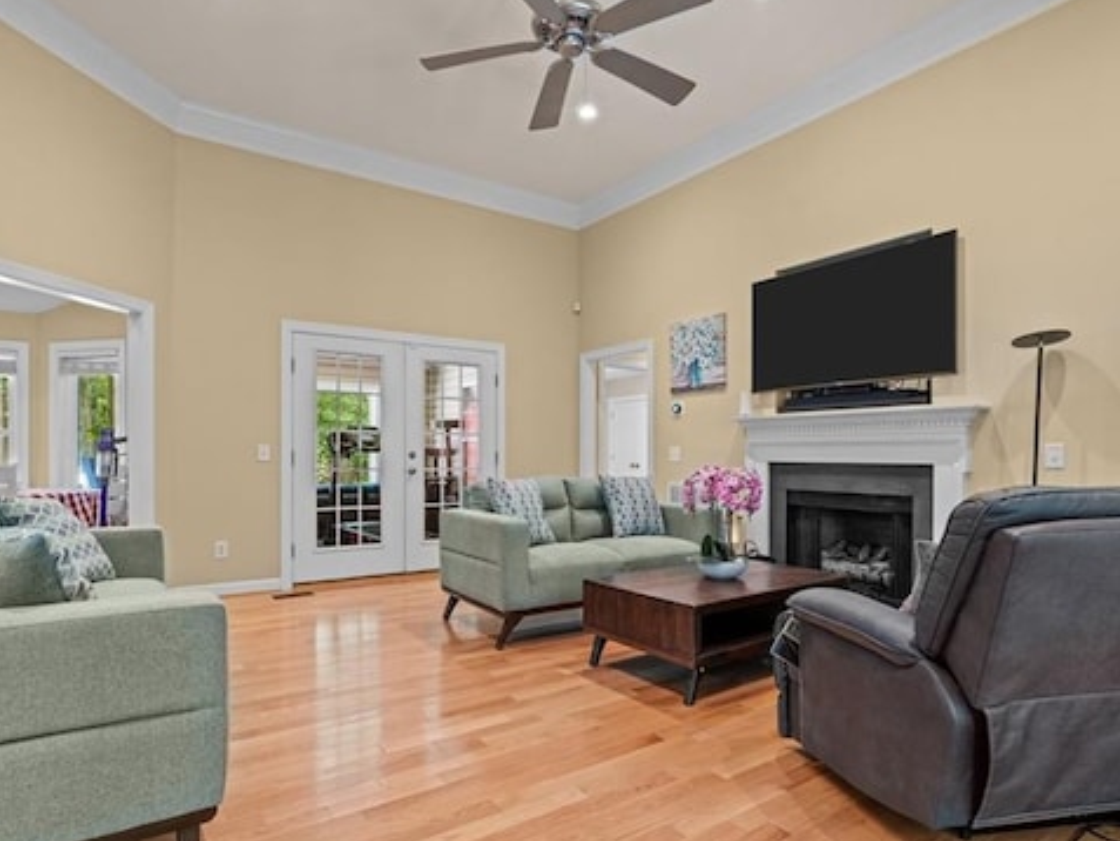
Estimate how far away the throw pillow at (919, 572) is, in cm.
197.7
